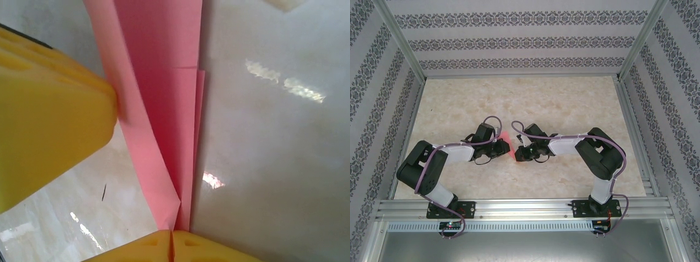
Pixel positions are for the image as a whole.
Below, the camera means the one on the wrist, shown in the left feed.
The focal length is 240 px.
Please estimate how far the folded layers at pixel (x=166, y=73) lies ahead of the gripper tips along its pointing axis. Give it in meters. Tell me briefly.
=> 0.015m from the fingertips.
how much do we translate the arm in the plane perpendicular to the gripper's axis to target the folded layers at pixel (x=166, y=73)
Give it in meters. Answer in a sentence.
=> Move the gripper 0.002m to the left and 0.060m up.
